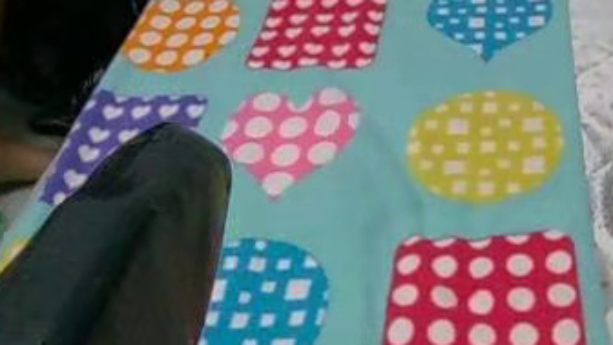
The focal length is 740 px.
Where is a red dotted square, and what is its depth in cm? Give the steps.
Location: (482, 325)
Edge pixels: (385, 325), (582, 325)
Size in the image = 582 - 385 = 197 px
Physical size: about 13.4 cm
Distance = focal length * physical size / size in the image = 740 * 13.4 / 197 = 50.3 cm
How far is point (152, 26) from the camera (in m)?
0.81
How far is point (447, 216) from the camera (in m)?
0.58
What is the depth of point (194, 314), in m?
0.09
